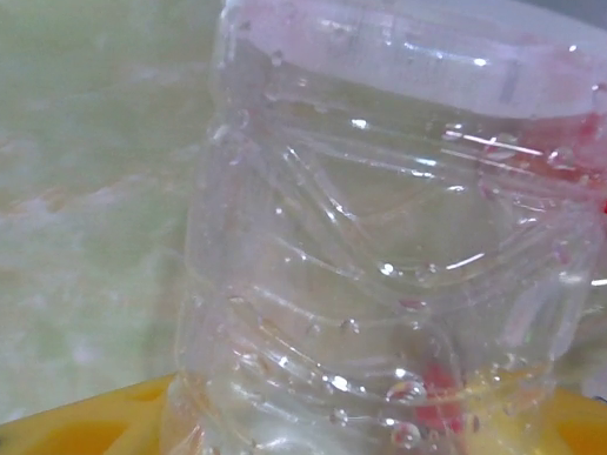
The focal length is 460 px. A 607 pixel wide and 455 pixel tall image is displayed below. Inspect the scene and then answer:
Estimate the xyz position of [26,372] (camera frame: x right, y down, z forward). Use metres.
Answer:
(-0.109, 0.057, 0.187)

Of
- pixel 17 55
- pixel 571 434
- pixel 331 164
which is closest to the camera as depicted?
pixel 571 434

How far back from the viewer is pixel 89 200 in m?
0.187

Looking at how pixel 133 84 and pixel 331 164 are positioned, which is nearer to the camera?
pixel 331 164

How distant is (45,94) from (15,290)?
7.8 centimetres

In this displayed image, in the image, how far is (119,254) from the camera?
0.188 m

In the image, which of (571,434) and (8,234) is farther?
(8,234)

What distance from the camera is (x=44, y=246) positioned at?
187mm

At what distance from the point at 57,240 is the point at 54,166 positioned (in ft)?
0.096

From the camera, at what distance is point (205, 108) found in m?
0.188

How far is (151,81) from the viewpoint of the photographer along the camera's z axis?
0.187 metres

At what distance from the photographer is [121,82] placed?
0.187 m

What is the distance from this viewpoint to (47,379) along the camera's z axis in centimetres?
18.7

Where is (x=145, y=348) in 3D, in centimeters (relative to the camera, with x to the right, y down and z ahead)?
(-6.3, 4.8, 18.8)

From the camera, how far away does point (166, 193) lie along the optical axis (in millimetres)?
188

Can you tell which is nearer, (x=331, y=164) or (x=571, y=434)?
(x=571, y=434)

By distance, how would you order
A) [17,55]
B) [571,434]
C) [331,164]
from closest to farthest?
[571,434] < [331,164] < [17,55]

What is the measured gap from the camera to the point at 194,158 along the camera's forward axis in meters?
0.188

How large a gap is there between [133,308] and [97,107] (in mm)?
81

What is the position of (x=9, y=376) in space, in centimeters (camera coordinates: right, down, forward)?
(-11.5, 5.9, 18.7)

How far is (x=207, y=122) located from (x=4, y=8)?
90mm

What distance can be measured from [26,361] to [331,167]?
153 mm
